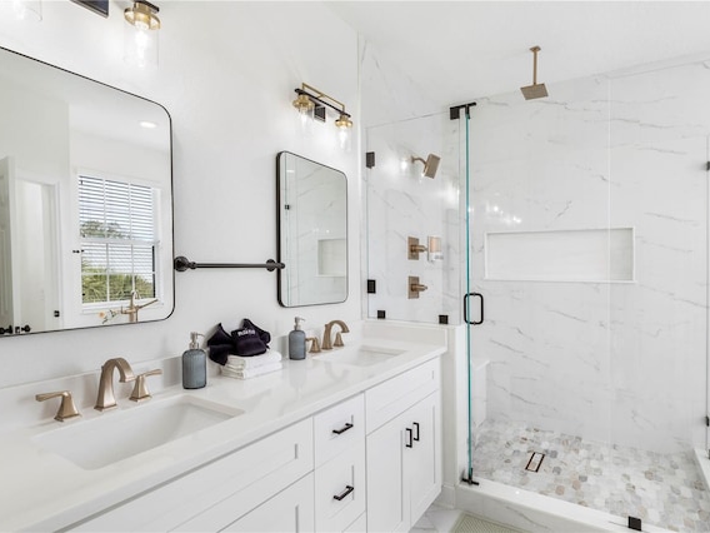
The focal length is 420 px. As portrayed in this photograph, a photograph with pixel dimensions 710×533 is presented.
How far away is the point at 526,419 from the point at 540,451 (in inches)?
7.9

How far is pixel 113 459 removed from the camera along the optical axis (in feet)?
3.78

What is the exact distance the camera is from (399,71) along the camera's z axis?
9.51 feet

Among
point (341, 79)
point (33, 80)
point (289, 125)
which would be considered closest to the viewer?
point (33, 80)

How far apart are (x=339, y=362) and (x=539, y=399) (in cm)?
141

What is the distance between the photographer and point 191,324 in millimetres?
1557

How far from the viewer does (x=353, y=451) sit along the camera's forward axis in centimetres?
149

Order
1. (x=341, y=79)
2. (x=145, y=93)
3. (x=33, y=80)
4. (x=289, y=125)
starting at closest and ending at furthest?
(x=33, y=80) < (x=145, y=93) < (x=289, y=125) < (x=341, y=79)

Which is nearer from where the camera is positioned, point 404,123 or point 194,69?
point 194,69

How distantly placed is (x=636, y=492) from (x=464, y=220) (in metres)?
1.62

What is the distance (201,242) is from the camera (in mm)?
1605

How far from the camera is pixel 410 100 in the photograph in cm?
302

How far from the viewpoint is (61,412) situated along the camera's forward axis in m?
1.15

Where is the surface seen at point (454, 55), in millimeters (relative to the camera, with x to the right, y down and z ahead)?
(636, -1344, 2698)

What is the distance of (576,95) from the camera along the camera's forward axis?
8.91 feet

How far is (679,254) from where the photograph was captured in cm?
235

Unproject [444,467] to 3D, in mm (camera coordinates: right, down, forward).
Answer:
(487, 1090, 2299)

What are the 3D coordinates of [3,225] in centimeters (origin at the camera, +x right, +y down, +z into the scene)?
(-89, -10, 109)

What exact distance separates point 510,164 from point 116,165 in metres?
2.39

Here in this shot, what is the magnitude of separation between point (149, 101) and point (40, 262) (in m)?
0.61

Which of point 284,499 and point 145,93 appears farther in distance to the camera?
point 145,93

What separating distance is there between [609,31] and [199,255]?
2.54m

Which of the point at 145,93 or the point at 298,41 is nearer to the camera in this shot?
the point at 145,93
